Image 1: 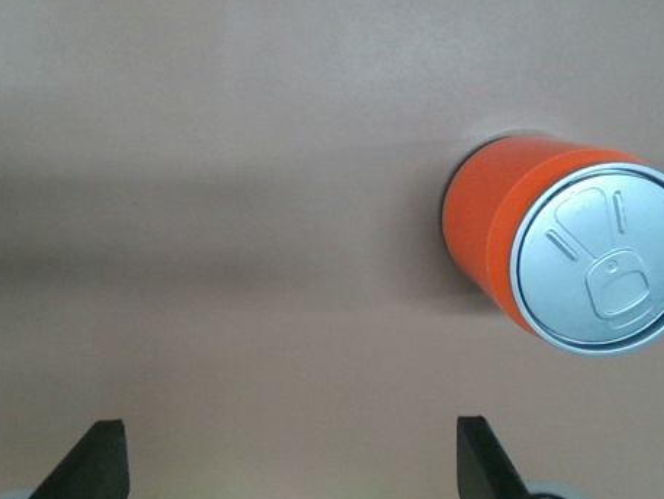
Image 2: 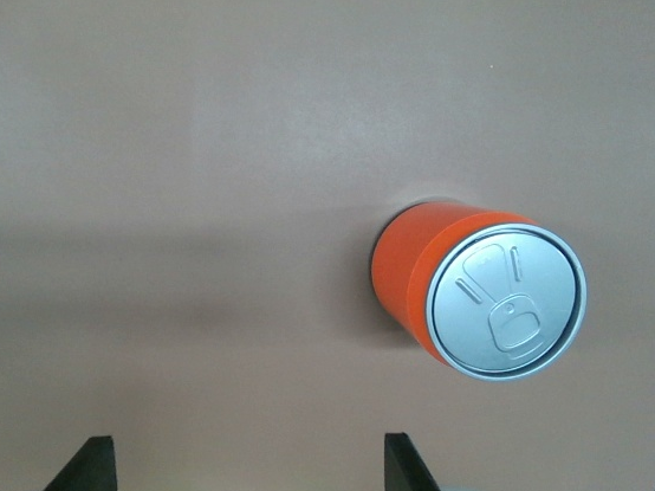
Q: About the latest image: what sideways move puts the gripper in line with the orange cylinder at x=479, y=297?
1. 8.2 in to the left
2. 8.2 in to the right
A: 2.
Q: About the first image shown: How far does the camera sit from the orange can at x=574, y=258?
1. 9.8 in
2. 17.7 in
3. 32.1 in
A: 2.
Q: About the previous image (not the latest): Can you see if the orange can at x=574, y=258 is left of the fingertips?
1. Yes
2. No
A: 2.
